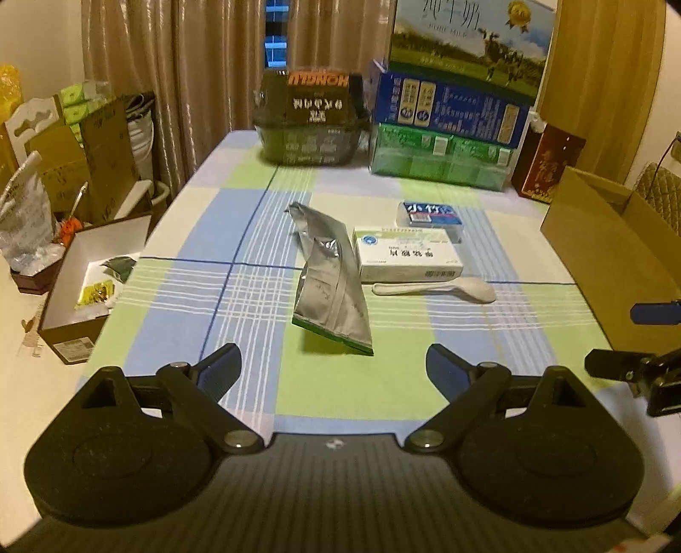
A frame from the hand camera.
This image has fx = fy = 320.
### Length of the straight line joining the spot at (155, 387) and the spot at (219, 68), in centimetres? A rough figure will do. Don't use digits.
One hundred fifty-six centimetres.

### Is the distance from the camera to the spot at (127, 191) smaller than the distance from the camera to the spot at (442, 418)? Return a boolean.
False

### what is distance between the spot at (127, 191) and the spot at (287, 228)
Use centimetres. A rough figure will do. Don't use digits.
One hundred five centimetres.

